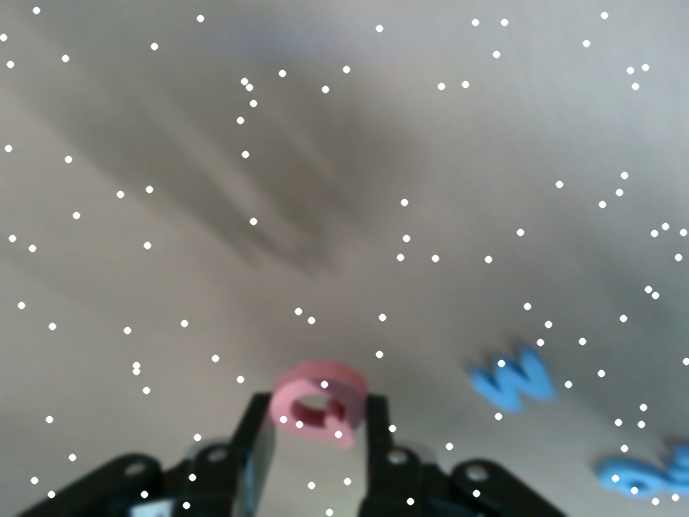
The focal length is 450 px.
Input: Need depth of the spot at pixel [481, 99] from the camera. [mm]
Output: 171 millimeters
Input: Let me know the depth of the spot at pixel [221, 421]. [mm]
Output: 312 millimeters
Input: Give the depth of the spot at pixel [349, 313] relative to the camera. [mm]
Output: 240 millimeters
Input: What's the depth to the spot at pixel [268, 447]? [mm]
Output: 149 millimeters
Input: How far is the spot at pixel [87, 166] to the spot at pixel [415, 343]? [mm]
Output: 186 millimeters
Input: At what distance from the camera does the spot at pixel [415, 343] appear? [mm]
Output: 246 millimeters
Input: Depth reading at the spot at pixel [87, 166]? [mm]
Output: 213 millimeters
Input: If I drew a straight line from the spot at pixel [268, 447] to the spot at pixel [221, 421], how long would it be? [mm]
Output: 181 millimeters
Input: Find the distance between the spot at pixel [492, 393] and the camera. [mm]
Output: 248 millimeters
